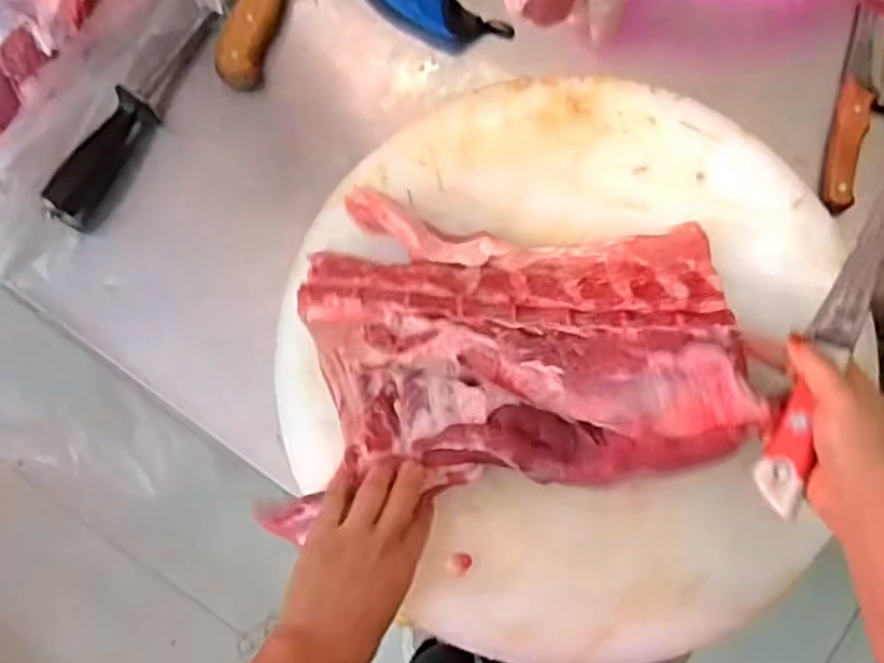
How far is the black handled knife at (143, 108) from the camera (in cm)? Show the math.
Edges: (212, 11), (68, 226)
True span across the line of sight ≈ 23.4 cm
Span in pixels = √((212 − 68)² + (226 − 11)²) = 259 px
Focal length ≈ 760 px
Depth = focal length × true span / span in pixels = 760 × 23.4 / 259 = 68.7 cm
